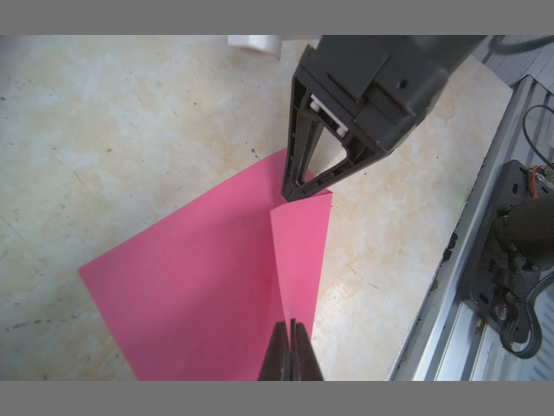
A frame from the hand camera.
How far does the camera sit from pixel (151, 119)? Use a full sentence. The estimated depth of pixel (151, 119) from the camera is 16.7 cm.
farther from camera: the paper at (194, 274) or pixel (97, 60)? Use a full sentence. Of the pair the paper at (194, 274) and pixel (97, 60), the one farther out is pixel (97, 60).
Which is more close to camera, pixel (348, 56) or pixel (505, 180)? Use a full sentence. Looking at pixel (348, 56) and pixel (505, 180), the camera sits closer to pixel (348, 56).
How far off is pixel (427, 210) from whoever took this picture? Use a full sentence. Seen from the camera, pixel (427, 210) lies at a depth of 20.7 cm.
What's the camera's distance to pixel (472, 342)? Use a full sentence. From the lens, pixel (472, 342) is about 17.5 cm away.
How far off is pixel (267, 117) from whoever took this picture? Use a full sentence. Along the camera's viewing axis, pixel (267, 117) is 19.4 cm out.
